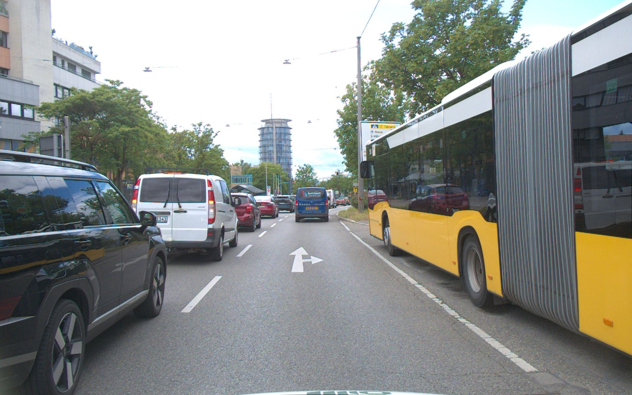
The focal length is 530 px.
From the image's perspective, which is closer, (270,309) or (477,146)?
(270,309)

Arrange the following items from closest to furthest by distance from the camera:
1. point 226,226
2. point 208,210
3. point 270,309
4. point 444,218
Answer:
point 270,309
point 444,218
point 208,210
point 226,226

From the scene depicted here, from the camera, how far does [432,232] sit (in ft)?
30.2

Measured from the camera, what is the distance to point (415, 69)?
50.4ft

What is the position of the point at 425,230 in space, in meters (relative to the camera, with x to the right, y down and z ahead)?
(1.90, 0.63, 9.71)

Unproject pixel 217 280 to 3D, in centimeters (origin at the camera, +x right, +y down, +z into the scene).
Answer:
(-184, 146, 942)

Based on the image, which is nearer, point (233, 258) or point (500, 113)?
point (500, 113)

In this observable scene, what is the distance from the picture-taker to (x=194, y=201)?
11019 millimetres

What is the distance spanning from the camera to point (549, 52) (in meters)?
6.11

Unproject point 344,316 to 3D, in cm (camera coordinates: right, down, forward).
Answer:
(30, 146, 664)

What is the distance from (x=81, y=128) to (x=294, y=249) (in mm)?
37741

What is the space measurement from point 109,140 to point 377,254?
4040cm

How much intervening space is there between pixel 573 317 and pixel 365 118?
30679 millimetres

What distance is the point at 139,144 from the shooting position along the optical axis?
53485mm

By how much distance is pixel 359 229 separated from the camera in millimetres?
22806

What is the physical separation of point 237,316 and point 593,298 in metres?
4.22

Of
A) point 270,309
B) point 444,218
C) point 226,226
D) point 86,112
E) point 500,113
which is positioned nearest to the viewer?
point 500,113

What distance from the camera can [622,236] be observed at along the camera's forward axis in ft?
13.5

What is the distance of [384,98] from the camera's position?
115ft

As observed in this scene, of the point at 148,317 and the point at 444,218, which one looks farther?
the point at 444,218

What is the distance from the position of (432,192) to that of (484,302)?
9.13 feet

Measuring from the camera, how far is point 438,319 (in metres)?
6.51

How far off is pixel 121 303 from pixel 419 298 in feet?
14.4
